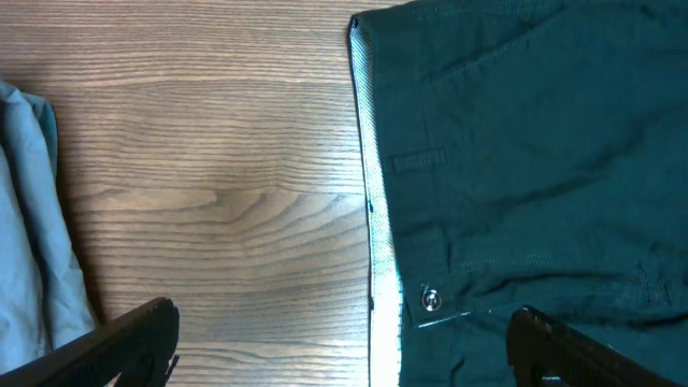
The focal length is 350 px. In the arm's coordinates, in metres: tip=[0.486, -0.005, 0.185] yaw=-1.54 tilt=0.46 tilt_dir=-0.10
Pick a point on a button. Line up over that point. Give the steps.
Button: pixel (431, 300)
Spot straight below the gripper: (329, 236)
Offset right in the image: about 0.083 m
Offset up in the image: about -0.051 m
Image right, in the arm's axes = (cos(yaw), sin(yaw)) = (cos(-1.54), sin(-1.54)) = (0.031, -1.000)
Image up, in the arm's axes = (-sin(yaw), cos(yaw)) = (1.000, 0.031)
Move = offset right * image right + offset up * image up = 0.083 * (0.031, -1.000) + (-0.051) * (1.000, 0.031) = (-0.048, -0.085) m
Target = tip + move = (0.486, -0.005) + (-0.048, -0.085) = (0.438, -0.090) m
Length of the move = sqrt((-0.048)^2 + (-0.085)^2) = 0.098 m
Lined up to begin with (within 0.02 m)? 0.098 >= 0.02, so no
